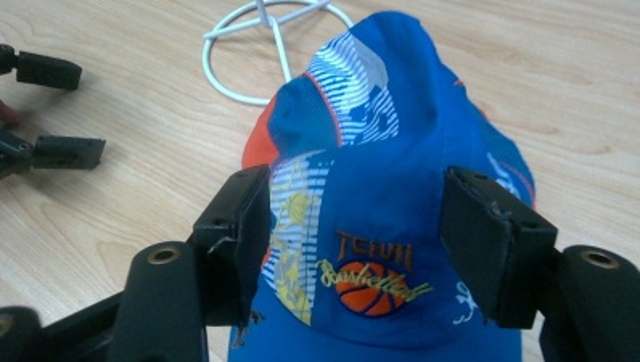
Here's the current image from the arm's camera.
Range to the cap at <399, 143>?

0.132m

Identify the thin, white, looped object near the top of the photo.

It is a white cable or cord.

What distance separates the spot at pixel <86, 325> from the camera?

0.063m

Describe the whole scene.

A blue fabric cap with patterned patches and an embroidered basketball lies on a light wood-grain surface, between the two black jaws of a gripper. A loop of white cable sits behind it. Parts of another black gripper-like device reach in from the left edge.

In terms of depth, which comes first from the camera: the spot at pixel <467, 137> or the spot at pixel <349, 68>?

The spot at pixel <467, 137>

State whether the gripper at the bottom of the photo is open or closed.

The gripper is open, with its two black jaws spread apart.

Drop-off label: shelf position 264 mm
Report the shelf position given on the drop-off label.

The shelf position on the label is 264 mm.

Can you tell how far the spot at pixel <402, 300> is from the camera?

0.145m

